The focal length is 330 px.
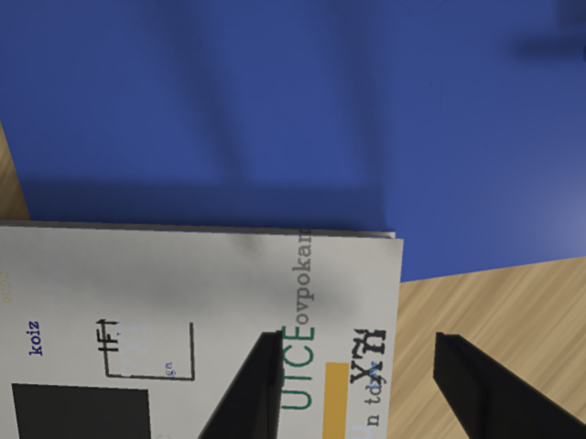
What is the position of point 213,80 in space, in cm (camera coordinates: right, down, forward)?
(-2.9, -5.2, 12.0)

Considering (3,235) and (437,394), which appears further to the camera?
(437,394)

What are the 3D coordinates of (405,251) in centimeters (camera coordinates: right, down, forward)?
(4.5, 1.3, 12.9)

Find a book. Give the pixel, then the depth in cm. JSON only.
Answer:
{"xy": [191, 326], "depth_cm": 12.5}

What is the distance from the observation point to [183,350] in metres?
0.13

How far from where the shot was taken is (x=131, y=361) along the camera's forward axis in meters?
0.13

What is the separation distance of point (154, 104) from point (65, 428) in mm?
138

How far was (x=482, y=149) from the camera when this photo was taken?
0.12m

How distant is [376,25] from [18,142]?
0.14 meters

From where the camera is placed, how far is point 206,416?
0.433 ft

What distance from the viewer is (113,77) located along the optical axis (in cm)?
12.1

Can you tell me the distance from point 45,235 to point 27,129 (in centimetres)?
4.2

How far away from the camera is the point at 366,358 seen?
0.410 feet

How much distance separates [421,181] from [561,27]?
69mm

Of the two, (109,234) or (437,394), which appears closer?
(109,234)

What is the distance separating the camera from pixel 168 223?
0.13m

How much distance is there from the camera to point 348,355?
0.12m
